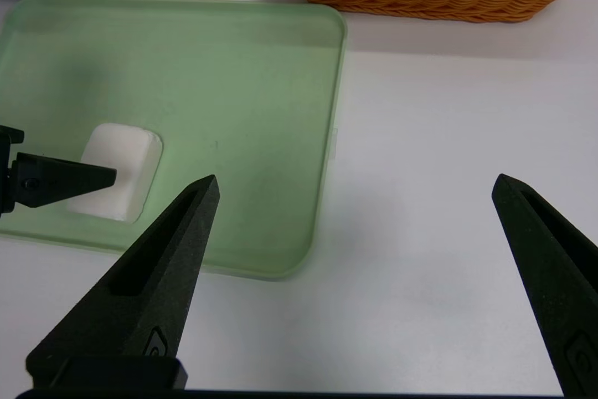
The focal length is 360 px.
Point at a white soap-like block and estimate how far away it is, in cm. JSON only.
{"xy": [124, 147], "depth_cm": 31.5}
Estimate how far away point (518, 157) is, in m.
0.309
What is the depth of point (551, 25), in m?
0.342
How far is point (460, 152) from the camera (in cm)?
31.5
